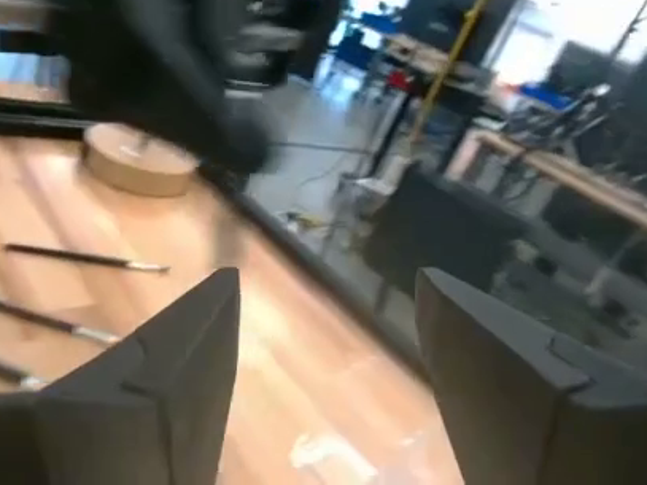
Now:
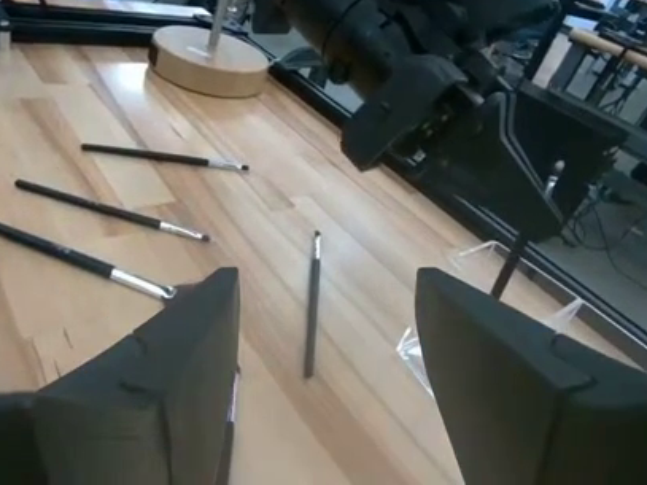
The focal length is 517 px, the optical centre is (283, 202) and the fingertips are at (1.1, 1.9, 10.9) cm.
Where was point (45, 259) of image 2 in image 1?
out of view
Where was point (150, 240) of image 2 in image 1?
[64, 346]
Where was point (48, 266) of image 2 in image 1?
out of view
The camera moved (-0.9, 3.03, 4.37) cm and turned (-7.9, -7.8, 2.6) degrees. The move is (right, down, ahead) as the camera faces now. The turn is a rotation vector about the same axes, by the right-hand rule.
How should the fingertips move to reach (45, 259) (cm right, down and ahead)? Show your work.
Match in image 1: out of view, so can't triangulate
Depth by eye ≈ 31.3 cm
Right of the camera = (x - centre x) × depth / focal length = (45 - 283) × 31.3 / 517 = -14.4 cm
Down from the camera = (y - centre y) × depth / focal length = (259 - 202) × 31.3 / 517 = 3.5 cm
From the fingertips = (right, down, depth) - fingertips = (-14.4, 3.5, 31.3) - (1.1, 1.9, 10.9) = (-15.5, 1.6, 20.4) cm
Between the fingers? no
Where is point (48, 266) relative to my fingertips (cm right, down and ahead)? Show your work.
Match in image 1: out of view, so can't triangulate
Depth by eye ≈ 31.0 cm
Right of the camera = (x - centre x) × depth / focal length = (48 - 283) × 31.0 / 517 = -14.1 cm
Down from the camera = (y - centre y) × depth / focal length = (266 - 202) × 31.0 / 517 = 3.8 cm
From the fingertips = (right, down, depth) - fingertips = (-14.1, 3.8, 31.0) - (1.1, 1.9, 10.9) = (-15.2, 1.9, 20.1) cm
Between the fingers? no
